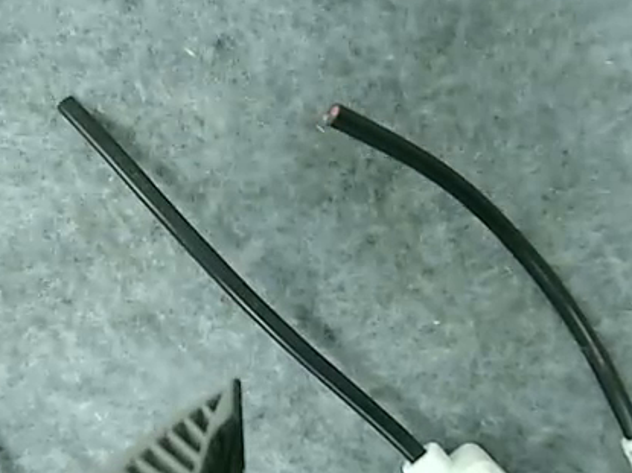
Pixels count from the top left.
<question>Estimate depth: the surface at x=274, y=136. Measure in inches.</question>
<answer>6.7 inches.</answer>
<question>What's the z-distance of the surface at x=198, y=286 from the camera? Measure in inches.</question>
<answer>7.0 inches.</answer>
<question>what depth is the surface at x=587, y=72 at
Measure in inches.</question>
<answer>6.6 inches.</answer>
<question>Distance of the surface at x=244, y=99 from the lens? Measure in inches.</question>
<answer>6.7 inches.</answer>
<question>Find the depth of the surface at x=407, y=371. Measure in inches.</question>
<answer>7.0 inches.</answer>
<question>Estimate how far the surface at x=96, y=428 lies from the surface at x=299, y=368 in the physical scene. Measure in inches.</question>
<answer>2.3 inches.</answer>
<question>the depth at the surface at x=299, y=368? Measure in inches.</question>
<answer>7.1 inches.</answer>
